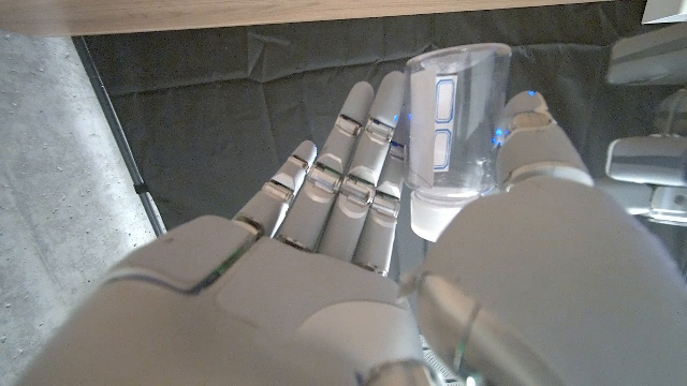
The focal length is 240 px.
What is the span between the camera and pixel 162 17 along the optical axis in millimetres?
440

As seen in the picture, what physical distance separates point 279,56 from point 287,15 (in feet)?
0.28

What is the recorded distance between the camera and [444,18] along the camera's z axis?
1.704 feet

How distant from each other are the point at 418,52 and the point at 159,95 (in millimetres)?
617

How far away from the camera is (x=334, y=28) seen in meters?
0.52

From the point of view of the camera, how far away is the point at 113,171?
0.63 m

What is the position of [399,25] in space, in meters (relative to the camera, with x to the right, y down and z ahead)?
(0.113, -0.356, 0.522)

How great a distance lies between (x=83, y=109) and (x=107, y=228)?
27.1 cm

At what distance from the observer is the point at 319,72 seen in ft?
1.81

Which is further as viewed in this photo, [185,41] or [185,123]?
[185,123]

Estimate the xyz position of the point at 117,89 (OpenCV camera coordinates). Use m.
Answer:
(-0.551, -0.248, 0.571)

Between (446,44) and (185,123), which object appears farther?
(185,123)

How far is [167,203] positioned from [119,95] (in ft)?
0.86

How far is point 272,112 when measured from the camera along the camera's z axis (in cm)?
58.3

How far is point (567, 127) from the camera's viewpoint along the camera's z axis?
23.79 inches

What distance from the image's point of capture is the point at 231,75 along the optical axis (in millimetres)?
558

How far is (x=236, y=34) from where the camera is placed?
0.53 m

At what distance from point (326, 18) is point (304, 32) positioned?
0.06 meters

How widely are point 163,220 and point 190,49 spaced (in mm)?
435

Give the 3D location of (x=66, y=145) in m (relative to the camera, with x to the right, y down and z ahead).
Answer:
(-0.630, -0.116, 0.534)
